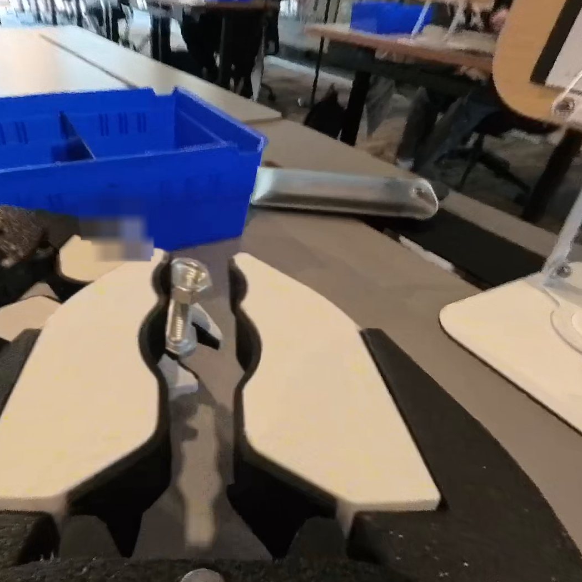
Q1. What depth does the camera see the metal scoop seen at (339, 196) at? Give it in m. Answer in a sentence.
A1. The estimated depth of the metal scoop seen at (339, 196) from the camera is 0.537 meters.

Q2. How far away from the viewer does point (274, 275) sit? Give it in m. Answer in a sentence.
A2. From the lens, point (274, 275) is about 0.114 meters away.

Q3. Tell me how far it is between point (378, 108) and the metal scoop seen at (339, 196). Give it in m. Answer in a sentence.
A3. The real-world distance between point (378, 108) and the metal scoop seen at (339, 196) is approximately 2.375 meters.

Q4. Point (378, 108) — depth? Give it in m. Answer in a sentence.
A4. The distance from the camera to point (378, 108) is 2.685 meters.

